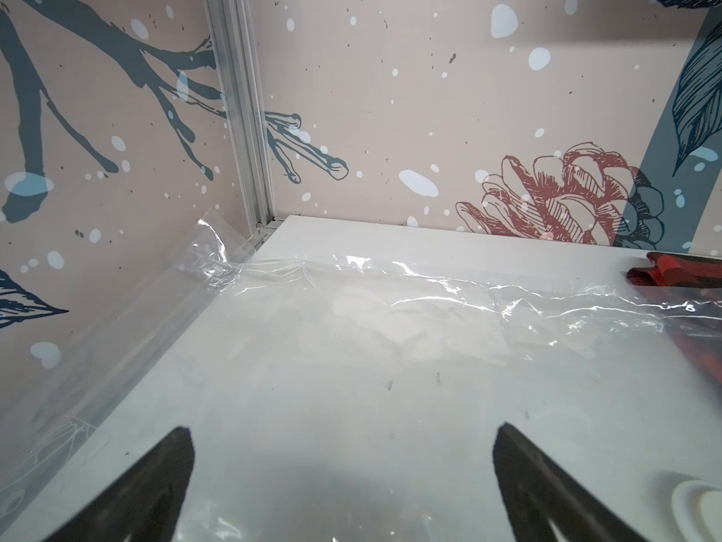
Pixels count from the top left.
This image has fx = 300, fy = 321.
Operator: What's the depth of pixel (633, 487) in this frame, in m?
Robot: 0.193 m
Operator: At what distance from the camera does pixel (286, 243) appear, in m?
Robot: 0.418 m
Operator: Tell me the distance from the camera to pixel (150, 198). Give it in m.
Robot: 0.323 m
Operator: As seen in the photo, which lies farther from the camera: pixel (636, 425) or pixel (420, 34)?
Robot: pixel (420, 34)
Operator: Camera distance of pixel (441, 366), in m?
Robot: 0.258 m
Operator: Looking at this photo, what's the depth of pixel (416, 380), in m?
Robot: 0.247 m
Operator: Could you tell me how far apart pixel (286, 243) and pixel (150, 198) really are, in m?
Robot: 0.168 m
